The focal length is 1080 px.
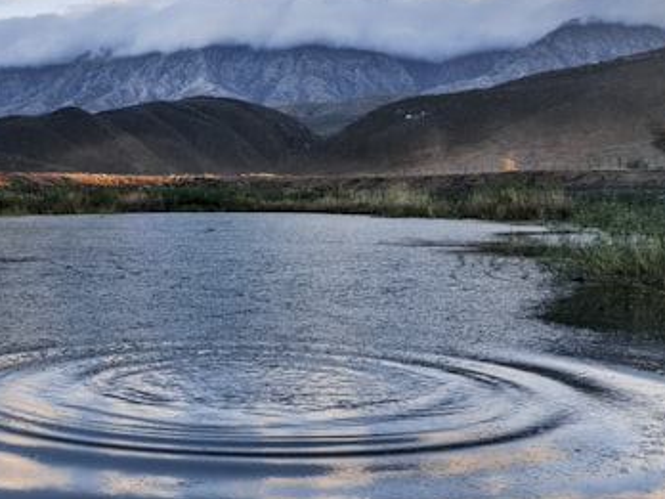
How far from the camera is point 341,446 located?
8297 mm

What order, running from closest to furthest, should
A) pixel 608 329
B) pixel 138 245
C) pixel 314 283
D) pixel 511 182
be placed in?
pixel 608 329 → pixel 314 283 → pixel 138 245 → pixel 511 182

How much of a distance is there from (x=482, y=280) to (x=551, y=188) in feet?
160

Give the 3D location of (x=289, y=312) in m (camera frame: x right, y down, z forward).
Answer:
(-0.67, 0.91, 16.15)

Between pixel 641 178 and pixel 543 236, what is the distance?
3312cm

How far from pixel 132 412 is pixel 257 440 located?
1323 millimetres

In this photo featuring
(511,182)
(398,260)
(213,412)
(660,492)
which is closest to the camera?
(660,492)

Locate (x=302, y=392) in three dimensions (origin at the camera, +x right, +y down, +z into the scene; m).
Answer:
(-0.31, 1.29, 10.19)

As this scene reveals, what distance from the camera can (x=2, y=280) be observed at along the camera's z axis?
1992 centimetres

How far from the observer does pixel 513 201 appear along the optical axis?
168ft

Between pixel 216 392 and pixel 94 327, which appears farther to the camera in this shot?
pixel 94 327

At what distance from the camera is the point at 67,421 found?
8.55 metres

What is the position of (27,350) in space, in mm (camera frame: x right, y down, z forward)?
(-3386, 1161, 11870)

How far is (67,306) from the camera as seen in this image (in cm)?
1597

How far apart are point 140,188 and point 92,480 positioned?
2741 inches

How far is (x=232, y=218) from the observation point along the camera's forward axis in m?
52.2

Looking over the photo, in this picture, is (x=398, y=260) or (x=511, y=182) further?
(x=511, y=182)

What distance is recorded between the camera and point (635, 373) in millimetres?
12210

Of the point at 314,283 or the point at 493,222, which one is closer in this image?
the point at 314,283

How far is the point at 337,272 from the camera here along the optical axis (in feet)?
76.2

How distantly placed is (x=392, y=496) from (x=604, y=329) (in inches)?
353

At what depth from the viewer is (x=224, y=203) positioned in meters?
64.4

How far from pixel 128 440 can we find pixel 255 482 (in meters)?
1.33
